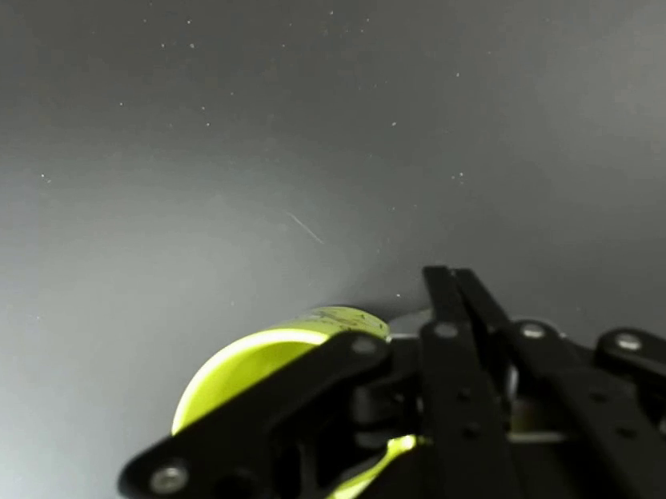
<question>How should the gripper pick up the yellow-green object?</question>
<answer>Gently grip it by its rim or side.</answer>
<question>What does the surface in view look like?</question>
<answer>It is a smooth, dark grey surface dotted with small pale specks.</answer>
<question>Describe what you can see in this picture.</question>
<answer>A black robotic gripper with visible screws reaches in from the bottom of the view. Partly hidden behind it is a bright yellow-green cup with its open rim in view. The rest of the picture is mostly a bare, dark grey area with small pale specks.</answer>
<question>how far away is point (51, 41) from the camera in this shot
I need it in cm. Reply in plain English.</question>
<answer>32.5 cm.</answer>
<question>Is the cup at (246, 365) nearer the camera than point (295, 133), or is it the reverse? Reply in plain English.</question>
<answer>Closer: the cup at (246, 365)</answer>
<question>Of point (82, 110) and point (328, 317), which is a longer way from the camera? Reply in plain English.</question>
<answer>That's point (82, 110).</answer>
